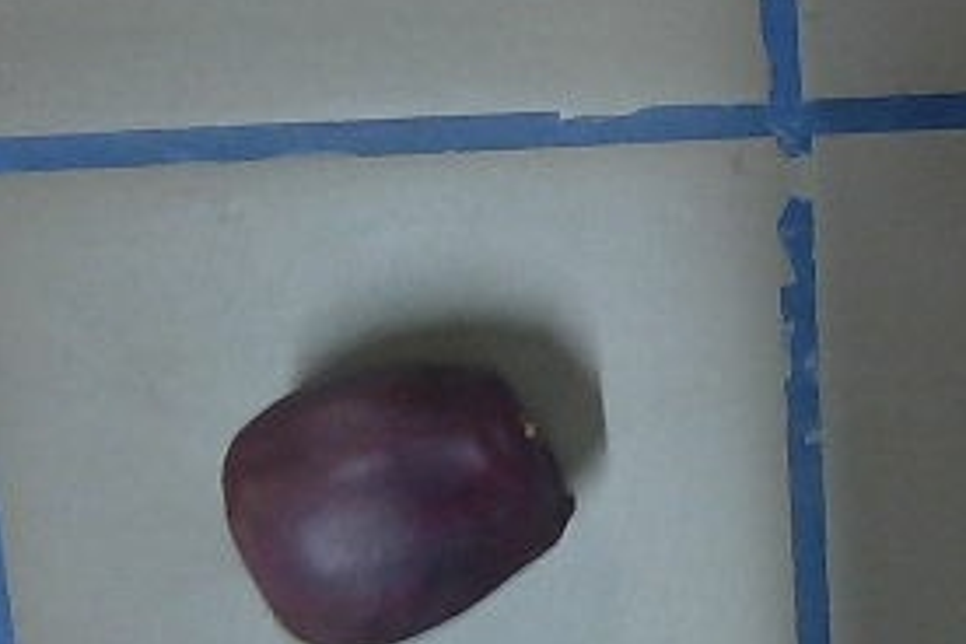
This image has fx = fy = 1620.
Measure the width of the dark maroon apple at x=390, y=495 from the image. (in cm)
7.8 centimeters
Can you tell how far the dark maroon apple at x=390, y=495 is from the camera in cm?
39.8 centimeters
